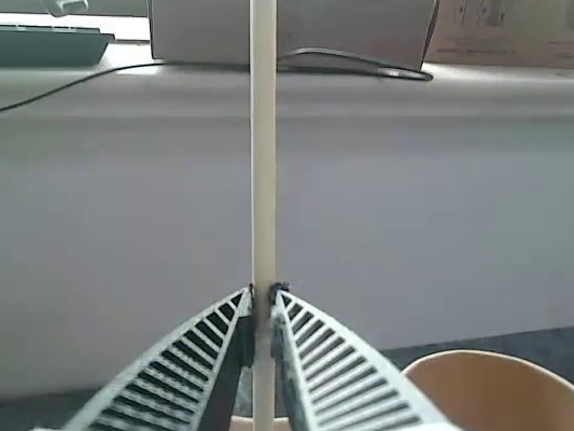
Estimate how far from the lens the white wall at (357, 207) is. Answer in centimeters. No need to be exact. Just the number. 41
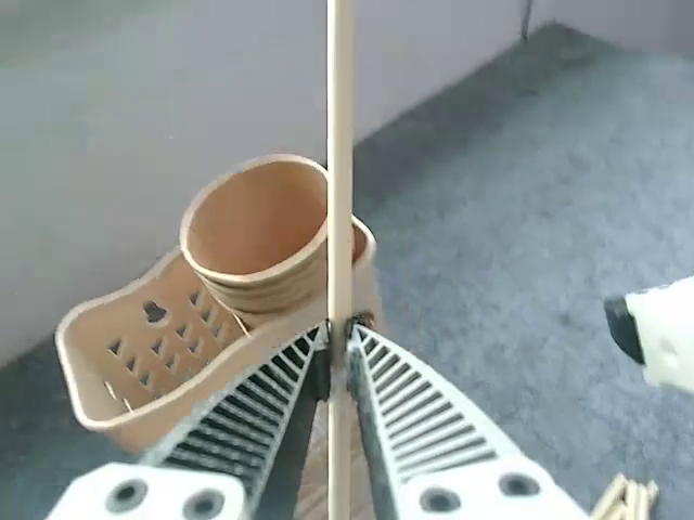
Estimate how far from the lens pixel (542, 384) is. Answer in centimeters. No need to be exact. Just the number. 33
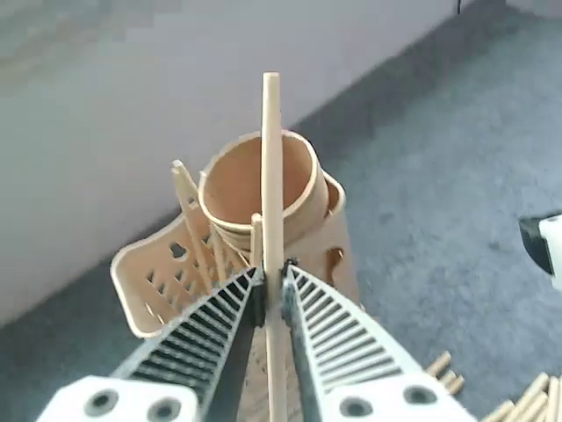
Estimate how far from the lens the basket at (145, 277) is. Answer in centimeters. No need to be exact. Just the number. 28
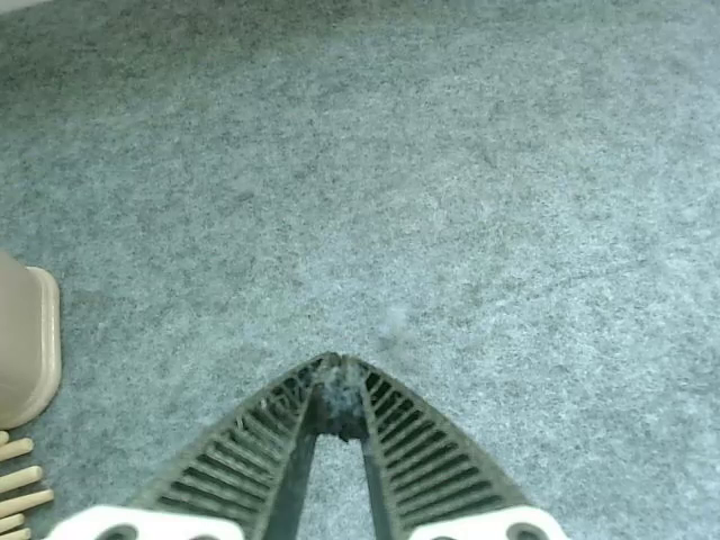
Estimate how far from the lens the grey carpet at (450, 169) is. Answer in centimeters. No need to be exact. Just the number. 25
